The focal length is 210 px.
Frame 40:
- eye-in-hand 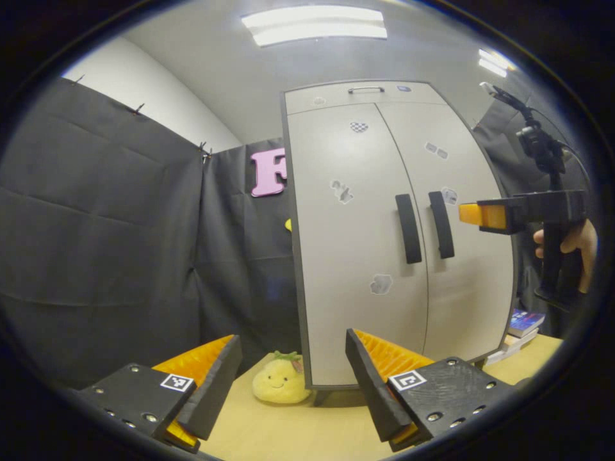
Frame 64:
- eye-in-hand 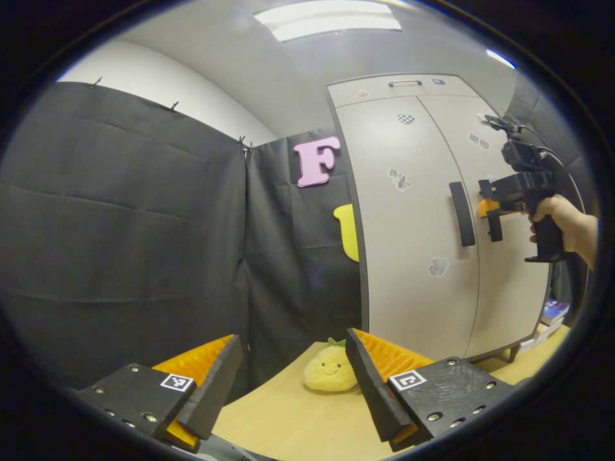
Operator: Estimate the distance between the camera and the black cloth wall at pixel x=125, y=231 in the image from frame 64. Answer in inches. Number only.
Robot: 21
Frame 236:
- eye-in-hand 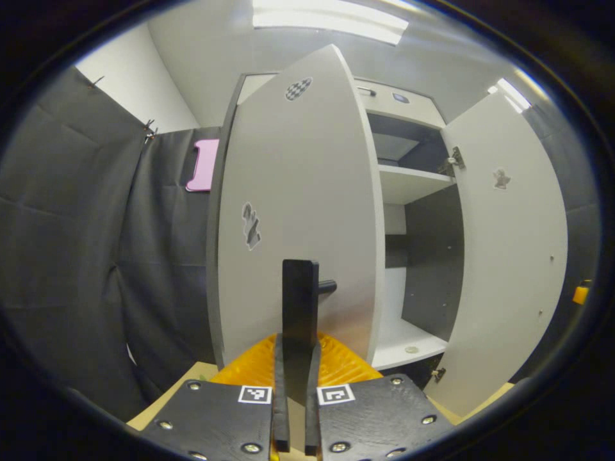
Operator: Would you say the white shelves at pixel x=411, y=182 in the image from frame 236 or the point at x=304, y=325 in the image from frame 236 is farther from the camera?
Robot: white shelves at pixel x=411, y=182 in the image from frame 236
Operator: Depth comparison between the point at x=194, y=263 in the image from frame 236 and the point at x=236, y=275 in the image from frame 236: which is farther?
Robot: point at x=194, y=263 in the image from frame 236
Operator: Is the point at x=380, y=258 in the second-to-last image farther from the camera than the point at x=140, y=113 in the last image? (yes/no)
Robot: No
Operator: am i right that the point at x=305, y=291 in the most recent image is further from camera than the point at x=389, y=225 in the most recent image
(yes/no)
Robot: No
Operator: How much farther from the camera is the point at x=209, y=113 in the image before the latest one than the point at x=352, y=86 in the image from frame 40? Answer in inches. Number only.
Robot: 36
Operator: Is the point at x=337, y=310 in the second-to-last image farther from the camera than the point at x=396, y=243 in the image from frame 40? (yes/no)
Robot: Yes
